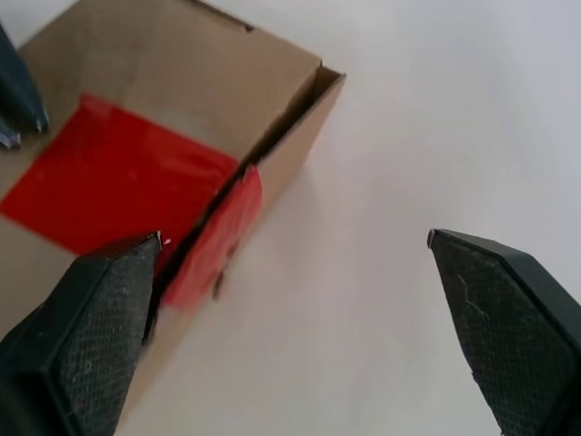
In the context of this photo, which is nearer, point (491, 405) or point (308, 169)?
point (491, 405)

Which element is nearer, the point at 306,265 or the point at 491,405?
the point at 491,405

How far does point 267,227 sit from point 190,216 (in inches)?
2.49

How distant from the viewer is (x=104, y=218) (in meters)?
0.105

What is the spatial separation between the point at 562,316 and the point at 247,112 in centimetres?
9.5

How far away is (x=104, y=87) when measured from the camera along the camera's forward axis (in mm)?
120

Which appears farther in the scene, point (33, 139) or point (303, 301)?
point (303, 301)

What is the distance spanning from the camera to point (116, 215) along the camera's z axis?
0.346 ft

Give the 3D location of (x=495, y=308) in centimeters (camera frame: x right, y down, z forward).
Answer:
(3.9, 1.7, 7.5)

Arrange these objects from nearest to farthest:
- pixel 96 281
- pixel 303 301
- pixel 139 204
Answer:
pixel 96 281 → pixel 139 204 → pixel 303 301

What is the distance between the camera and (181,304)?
11.4 centimetres

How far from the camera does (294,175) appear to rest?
0.579 feet

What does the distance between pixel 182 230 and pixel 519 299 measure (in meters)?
0.078

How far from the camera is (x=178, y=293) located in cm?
10.6

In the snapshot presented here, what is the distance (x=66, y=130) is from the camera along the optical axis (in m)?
0.113

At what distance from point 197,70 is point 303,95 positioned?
0.036 m

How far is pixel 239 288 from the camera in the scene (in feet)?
0.510

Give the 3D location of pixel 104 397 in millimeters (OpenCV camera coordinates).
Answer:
(-32, 31, 67)

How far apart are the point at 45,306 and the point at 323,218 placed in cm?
12.0

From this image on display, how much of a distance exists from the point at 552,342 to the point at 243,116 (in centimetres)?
9.6

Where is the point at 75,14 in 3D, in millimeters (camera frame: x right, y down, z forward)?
(-74, -70, 130)

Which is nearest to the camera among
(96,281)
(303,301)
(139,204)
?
(96,281)

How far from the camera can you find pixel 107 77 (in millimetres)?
122
